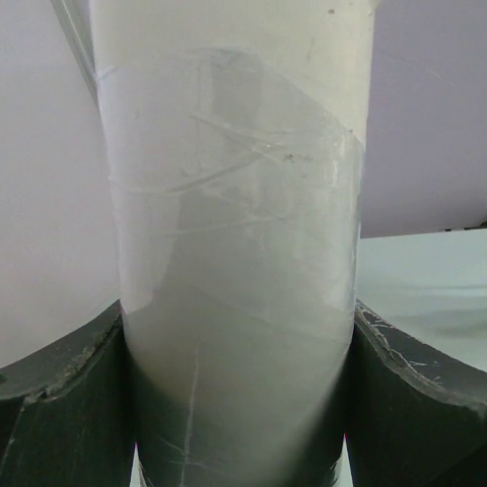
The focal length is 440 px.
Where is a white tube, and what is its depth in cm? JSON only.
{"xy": [232, 78], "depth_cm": 7.4}
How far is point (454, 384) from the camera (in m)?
0.071
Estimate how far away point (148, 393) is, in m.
0.098
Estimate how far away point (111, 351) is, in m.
0.097
